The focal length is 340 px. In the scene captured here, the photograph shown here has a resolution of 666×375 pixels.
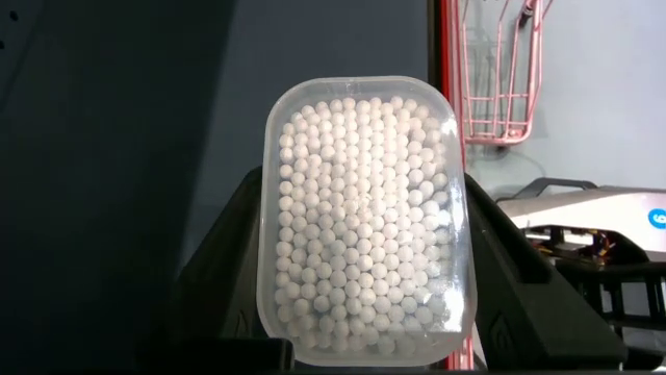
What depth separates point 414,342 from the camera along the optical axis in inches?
3.80

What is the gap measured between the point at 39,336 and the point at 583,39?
1.674 meters

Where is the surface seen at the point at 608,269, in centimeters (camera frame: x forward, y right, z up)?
(80.5, 64.9, -18.3)

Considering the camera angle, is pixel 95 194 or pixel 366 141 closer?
pixel 366 141

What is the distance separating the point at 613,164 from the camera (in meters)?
1.145

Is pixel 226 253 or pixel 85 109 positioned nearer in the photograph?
pixel 226 253

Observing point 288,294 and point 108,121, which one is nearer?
point 288,294

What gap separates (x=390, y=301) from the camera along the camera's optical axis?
0.097 meters

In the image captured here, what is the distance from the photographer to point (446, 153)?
0.109 m

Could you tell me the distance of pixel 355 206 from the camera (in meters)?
0.105

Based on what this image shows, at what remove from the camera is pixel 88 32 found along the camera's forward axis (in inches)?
10.05

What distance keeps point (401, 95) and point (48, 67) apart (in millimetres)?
272

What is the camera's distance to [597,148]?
116.2cm

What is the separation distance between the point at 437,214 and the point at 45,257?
227 mm

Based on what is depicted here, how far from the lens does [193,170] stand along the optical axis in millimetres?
211

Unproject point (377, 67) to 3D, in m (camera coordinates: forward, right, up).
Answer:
(0.213, 0.028, 0.077)

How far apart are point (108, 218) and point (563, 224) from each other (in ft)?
3.327

